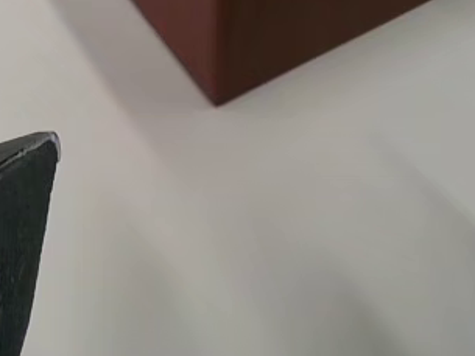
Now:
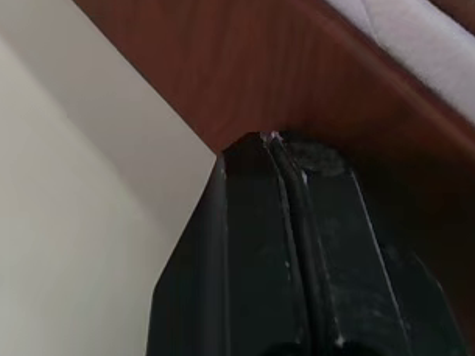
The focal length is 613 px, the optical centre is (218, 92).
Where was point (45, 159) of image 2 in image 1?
out of view
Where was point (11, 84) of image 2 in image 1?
out of view
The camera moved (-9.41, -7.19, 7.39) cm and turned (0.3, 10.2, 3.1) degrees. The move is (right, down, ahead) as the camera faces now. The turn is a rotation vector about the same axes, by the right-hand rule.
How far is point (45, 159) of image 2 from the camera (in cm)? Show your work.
In image 1: out of view, so can't triangulate
Estimated depth ≈ 11.8 cm
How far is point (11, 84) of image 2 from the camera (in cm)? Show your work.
In image 1: out of view, so can't triangulate
Estimated depth ≈ 12.7 cm
